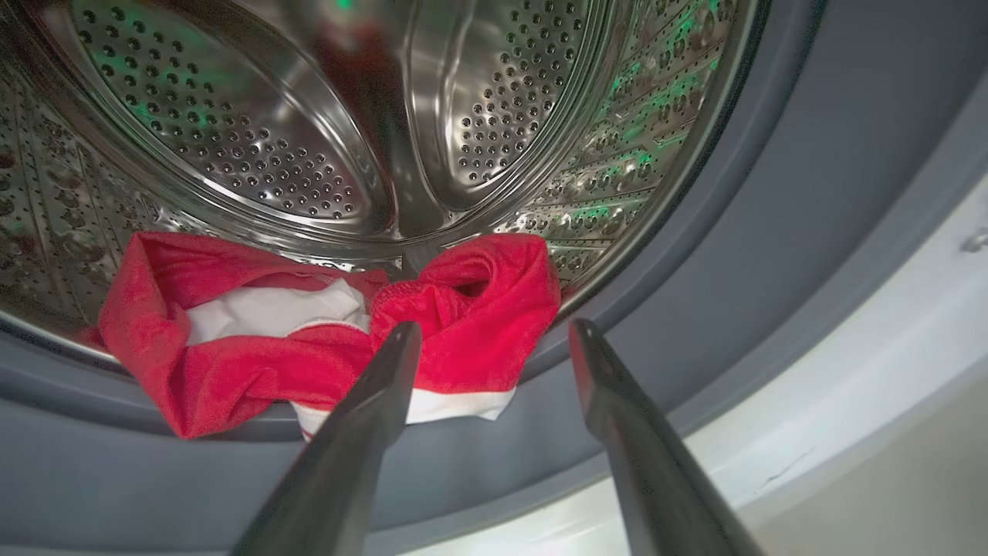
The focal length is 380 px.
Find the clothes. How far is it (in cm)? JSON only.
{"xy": [231, 371], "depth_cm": 17.0}
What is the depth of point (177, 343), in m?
0.169
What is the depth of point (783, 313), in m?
0.111
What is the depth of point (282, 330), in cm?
20.1
